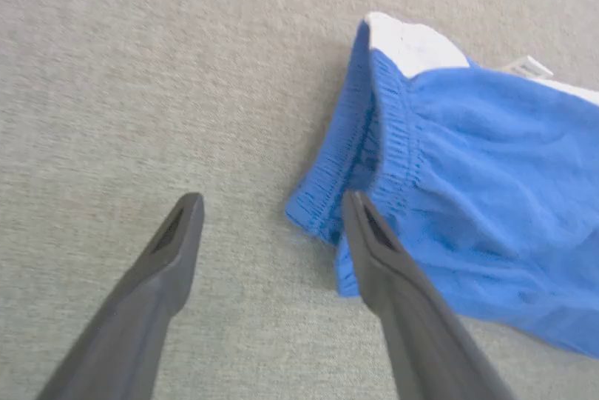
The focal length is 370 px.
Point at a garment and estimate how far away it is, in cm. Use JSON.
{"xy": [525, 178], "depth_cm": 19.7}
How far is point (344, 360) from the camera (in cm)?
18.6
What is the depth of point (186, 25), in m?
0.185
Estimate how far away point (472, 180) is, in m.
0.175
